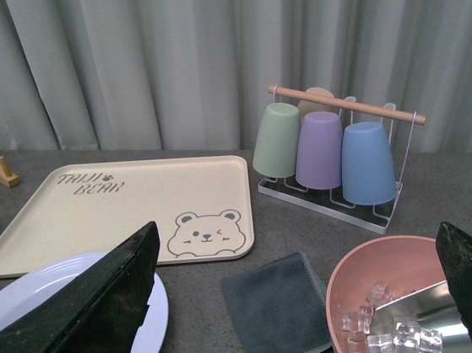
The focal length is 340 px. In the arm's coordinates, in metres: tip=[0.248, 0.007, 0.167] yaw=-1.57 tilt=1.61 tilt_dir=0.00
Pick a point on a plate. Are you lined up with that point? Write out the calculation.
Plate: at (22, 296)
Spot straight below the gripper: below the image
Offset right in the image ≈ -0.306 m
Offset up in the image ≈ 0.196 m
Image right, in the arm's axes = (cos(yaw), sin(yaw)) = (cos(-1.57), sin(-1.57)) = (0.001, -1.000)
Image up, in the arm's axes = (-sin(yaw), cos(yaw)) = (1.000, 0.001)
Move = offset right × image right + offset up × image up = -0.306 × (0.001, -1.000) + 0.196 × (1.000, 0.001) = (0.196, 0.306) m
Goal = tip + move = (0.248, 0.007) + (0.196, 0.306) = (0.444, 0.313) m
Length of the move = √(0.196² + 0.306²) = 0.363 m
Lined up (within 0.02 m)? 0.363 ≥ 0.02, so no
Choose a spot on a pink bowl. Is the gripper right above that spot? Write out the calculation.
Pink bowl: at (403, 262)
Spot straight below the gripper: below the image
Offset right in the image ≈ 0.143 m
Offset up in the image ≈ 0.201 m
Image right, in the arm's axes = (cos(yaw), sin(yaw)) = (cos(-1.57), sin(-1.57)) = (0.001, -1.000)
Image up, in the arm's axes = (-sin(yaw), cos(yaw)) = (1.000, 0.001)
Move = offset right × image right + offset up × image up = 0.143 × (0.001, -1.000) + 0.201 × (1.000, 0.001) = (0.201, -0.143) m
Goal = tip + move = (0.248, 0.007) + (0.201, -0.143) = (0.449, -0.136) m
Length of the move = √(0.201² + (-0.143)²) = 0.247 m
Lined up (within 0.02 m)? 0.247 ≥ 0.02, so no
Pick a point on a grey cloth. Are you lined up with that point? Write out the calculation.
Grey cloth: at (275, 300)
Spot straight below the gripper: below the image
Offset right in the image ≈ -0.002 m
Offset up in the image ≈ 0.198 m
Image right, in the arm's axes = (cos(yaw), sin(yaw)) = (cos(-1.57), sin(-1.57)) = (0.001, -1.000)
Image up, in the arm's axes = (-sin(yaw), cos(yaw)) = (1.000, 0.001)
Move = offset right × image right + offset up × image up = -0.002 × (0.001, -1.000) + 0.198 × (1.000, 0.001) = (0.198, 0.002) m
Goal = tip + move = (0.248, 0.007) + (0.198, 0.002) = (0.446, 0.009) m
Length of the move = √(0.198² + 0.002²) = 0.198 m
Lined up (within 0.02 m)? 0.198 ≥ 0.02, so no
